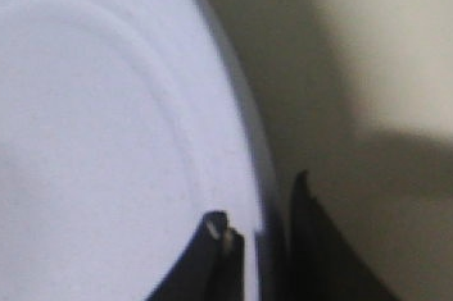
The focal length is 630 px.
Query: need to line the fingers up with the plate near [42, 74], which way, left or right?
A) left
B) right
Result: A
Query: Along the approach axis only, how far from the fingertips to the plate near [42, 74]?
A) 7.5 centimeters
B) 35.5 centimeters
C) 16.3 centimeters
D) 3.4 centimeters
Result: A
